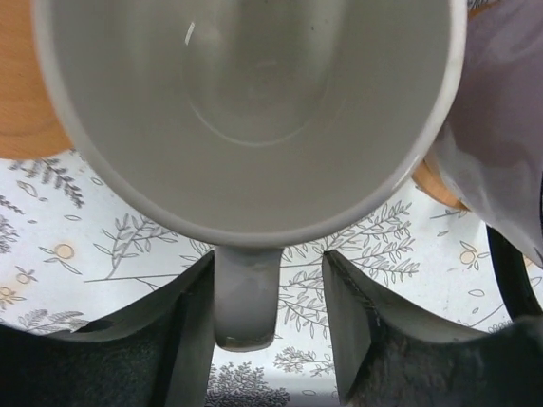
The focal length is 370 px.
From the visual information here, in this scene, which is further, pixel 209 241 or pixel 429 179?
pixel 429 179

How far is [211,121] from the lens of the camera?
5.00 inches

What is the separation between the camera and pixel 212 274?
12.1 centimetres

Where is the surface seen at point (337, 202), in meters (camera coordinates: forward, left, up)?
(0.080, -0.014, 0.000)

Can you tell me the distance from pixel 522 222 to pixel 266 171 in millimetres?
66

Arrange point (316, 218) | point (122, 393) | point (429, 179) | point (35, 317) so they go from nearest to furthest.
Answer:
point (122, 393) < point (316, 218) < point (429, 179) < point (35, 317)

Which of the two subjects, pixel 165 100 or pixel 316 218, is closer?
pixel 316 218

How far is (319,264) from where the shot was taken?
18.8 cm

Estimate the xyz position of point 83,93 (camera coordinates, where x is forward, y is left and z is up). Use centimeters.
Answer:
(7.2, 3.6, 2.1)

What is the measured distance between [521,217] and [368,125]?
44 millimetres

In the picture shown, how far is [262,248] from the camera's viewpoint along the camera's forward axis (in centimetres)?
7.8

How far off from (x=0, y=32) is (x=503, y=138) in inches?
7.03

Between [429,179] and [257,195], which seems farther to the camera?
[429,179]

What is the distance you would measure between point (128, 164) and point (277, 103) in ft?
0.220

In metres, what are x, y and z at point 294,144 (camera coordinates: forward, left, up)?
(0.116, -0.007, 0.018)

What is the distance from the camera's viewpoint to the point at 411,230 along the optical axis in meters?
0.183

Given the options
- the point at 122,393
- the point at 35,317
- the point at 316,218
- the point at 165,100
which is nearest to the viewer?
the point at 122,393

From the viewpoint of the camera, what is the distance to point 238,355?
204 mm

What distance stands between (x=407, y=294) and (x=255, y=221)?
14.4cm

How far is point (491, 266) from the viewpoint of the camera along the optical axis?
191 millimetres

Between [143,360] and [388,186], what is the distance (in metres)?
0.056

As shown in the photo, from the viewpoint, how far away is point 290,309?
0.642ft

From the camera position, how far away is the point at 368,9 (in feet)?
0.313
